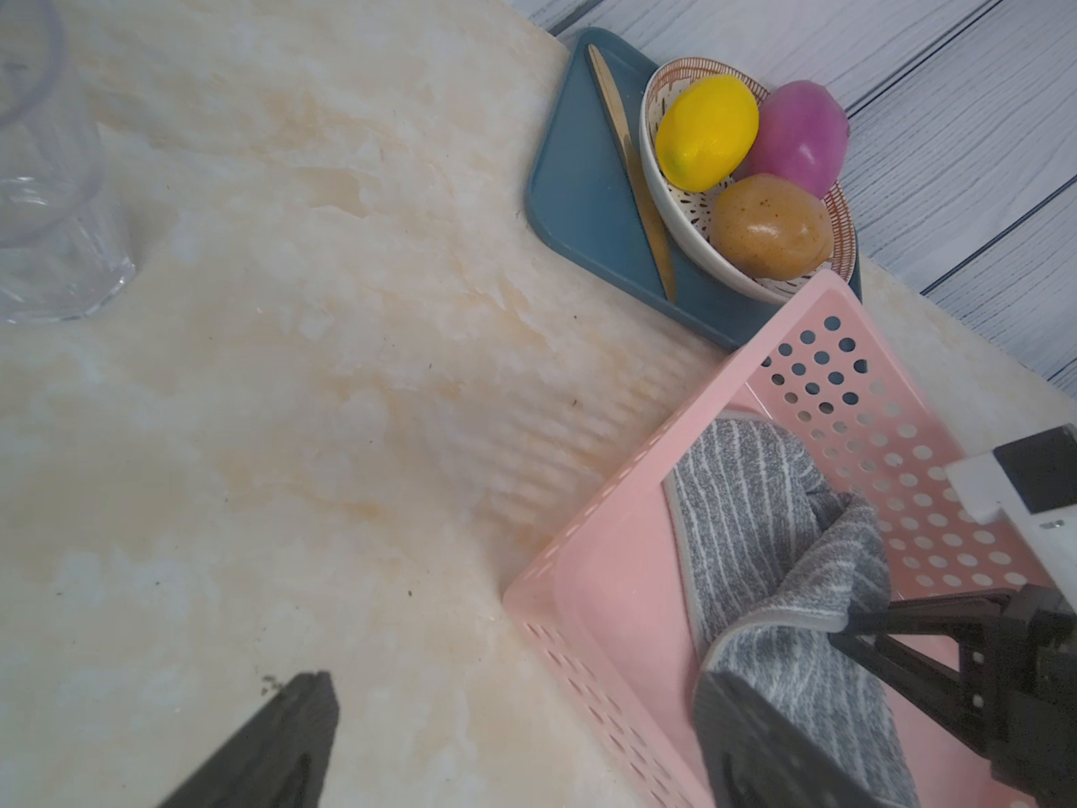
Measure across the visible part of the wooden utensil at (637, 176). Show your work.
True size ~ 20.4 cm
Edges: (594, 46), (676, 294)
Apparent size = sqrt((676 - 594)**2 + (294 - 46)**2) = 261 px
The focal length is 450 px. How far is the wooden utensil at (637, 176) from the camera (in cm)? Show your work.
Depth = focal length * true size / apparent size = 450 * 20.4 / 261 = 35.2 cm
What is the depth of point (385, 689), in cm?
18.7
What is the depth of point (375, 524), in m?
0.204
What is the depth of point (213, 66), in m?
0.241
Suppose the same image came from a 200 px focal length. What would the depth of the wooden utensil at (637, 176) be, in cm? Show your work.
Depth = focal length * true size / apparent size = 200 * 20.4 / 261 = 15.6 cm
